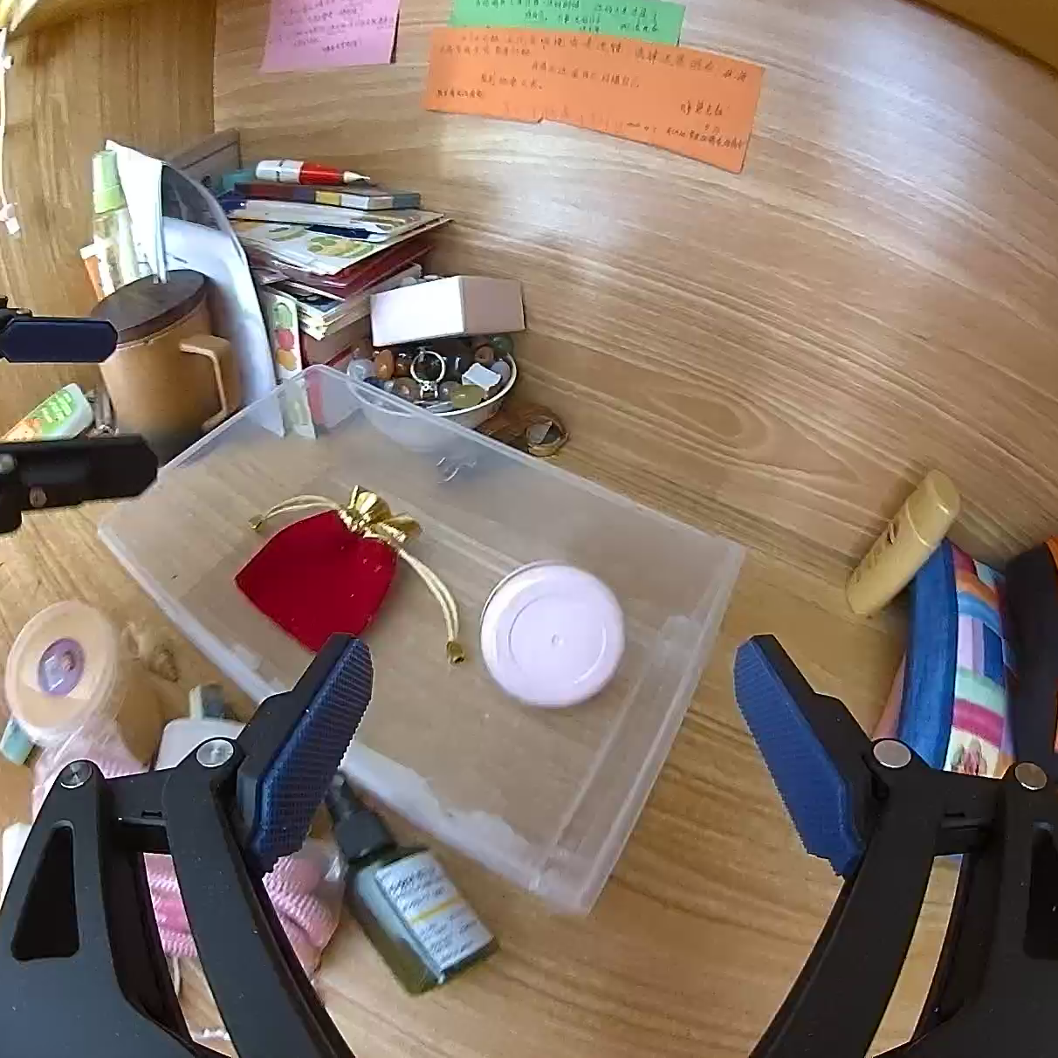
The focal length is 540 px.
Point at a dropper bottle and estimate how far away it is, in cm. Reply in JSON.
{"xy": [409, 900], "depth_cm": 14.2}
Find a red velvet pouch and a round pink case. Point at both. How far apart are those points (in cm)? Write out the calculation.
Red velvet pouch: at (319, 574), depth ≈ 25.6 cm
Round pink case: at (553, 633), depth ≈ 21.9 cm
Offset in the image plane ≈ 12.0 cm
Depth offset = 25.6 − 21.9 = 3.7 cm
Straight-line distance = √(offset in the image plane² + depth offset²) = √(12.0² + 3.7²) = 12.6 cm
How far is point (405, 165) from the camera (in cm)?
31.4
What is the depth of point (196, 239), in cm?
26.6
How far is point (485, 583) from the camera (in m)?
0.289
